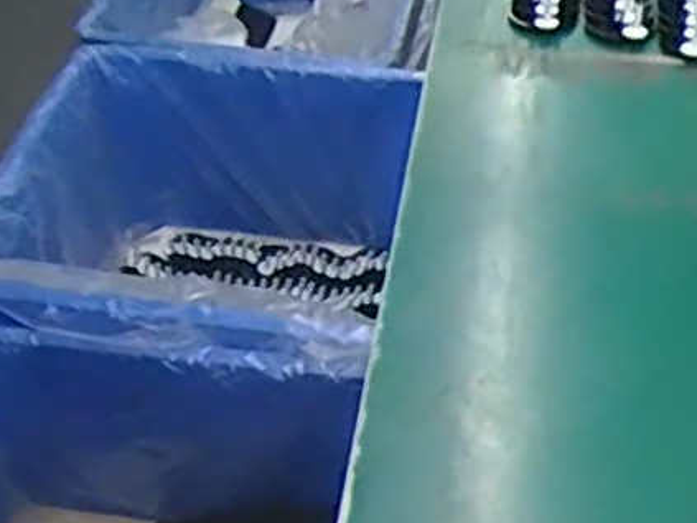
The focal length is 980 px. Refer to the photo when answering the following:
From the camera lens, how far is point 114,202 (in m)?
1.190

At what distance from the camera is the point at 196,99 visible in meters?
1.106

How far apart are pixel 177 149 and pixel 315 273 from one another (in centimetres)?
22.9

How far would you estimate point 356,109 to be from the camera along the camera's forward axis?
3.756 feet

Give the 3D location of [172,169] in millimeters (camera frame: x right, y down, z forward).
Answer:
(-215, -112, 1189)

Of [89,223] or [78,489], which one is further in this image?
[89,223]

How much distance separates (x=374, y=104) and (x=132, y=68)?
0.278 metres

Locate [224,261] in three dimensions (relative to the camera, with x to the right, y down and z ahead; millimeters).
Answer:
(-156, 0, 1237)

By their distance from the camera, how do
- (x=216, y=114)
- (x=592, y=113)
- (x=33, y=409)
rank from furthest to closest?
(x=216, y=114), (x=33, y=409), (x=592, y=113)

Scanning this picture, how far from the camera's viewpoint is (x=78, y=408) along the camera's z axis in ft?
2.998

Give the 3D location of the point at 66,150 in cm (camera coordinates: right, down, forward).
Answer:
(-31.3, -12.3, 108.3)

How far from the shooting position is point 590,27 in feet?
2.859

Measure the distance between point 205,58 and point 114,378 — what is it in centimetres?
38.1

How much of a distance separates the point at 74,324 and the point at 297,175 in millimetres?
462

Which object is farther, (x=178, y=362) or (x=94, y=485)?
(x=94, y=485)

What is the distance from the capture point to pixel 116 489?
0.990m

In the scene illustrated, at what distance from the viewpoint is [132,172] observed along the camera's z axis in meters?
1.173

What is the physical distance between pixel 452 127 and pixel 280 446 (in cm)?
33.4

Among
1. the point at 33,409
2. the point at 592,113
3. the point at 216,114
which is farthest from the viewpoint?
the point at 216,114

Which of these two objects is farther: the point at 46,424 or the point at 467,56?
the point at 46,424

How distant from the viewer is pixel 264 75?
3.506 feet

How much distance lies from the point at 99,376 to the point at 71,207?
0.325 metres

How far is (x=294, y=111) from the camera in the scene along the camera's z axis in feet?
3.711
